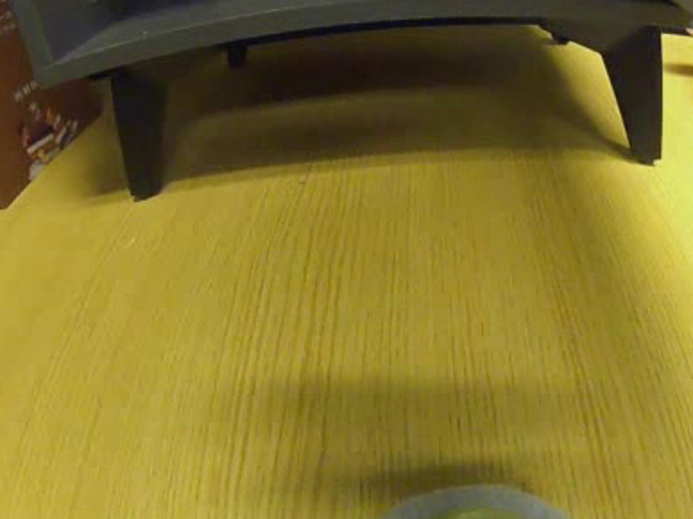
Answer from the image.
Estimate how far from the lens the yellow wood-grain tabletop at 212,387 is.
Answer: 24.7 centimeters
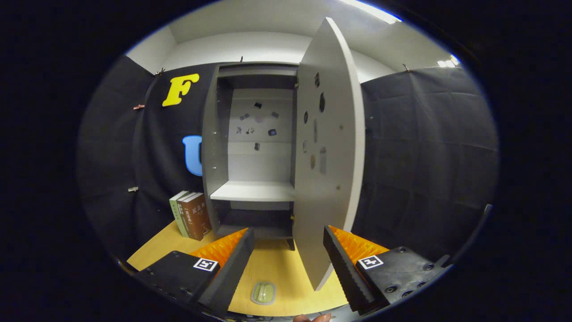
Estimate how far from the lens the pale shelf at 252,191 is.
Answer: 58.7 centimeters
